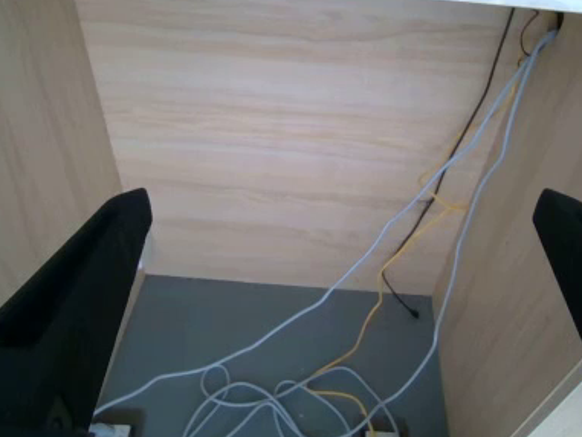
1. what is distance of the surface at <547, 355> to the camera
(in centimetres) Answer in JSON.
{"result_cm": 73.7}
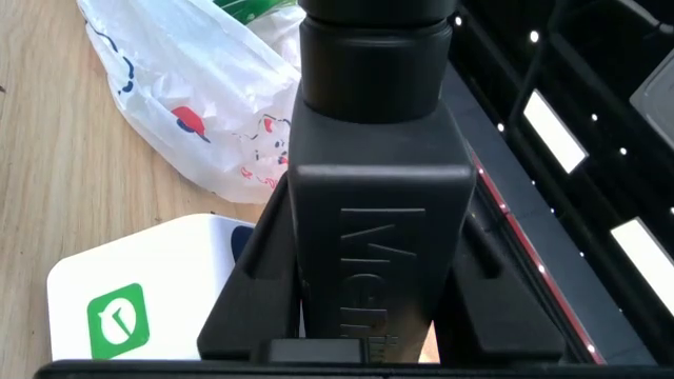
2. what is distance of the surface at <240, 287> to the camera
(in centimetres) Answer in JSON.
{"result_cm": 7.6}
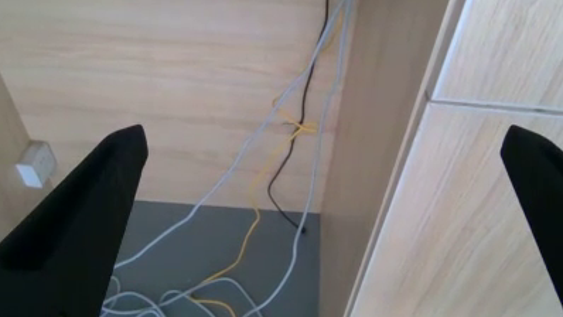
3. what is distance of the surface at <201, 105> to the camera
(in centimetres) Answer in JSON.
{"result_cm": 109.7}
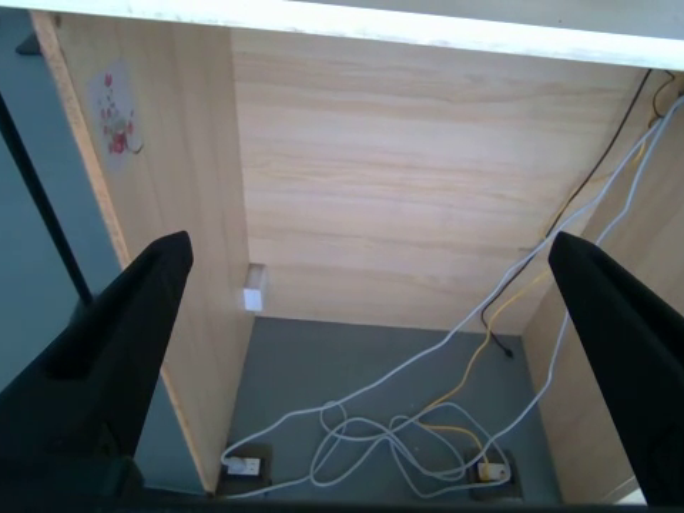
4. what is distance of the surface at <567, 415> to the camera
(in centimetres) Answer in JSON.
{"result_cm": 108.2}
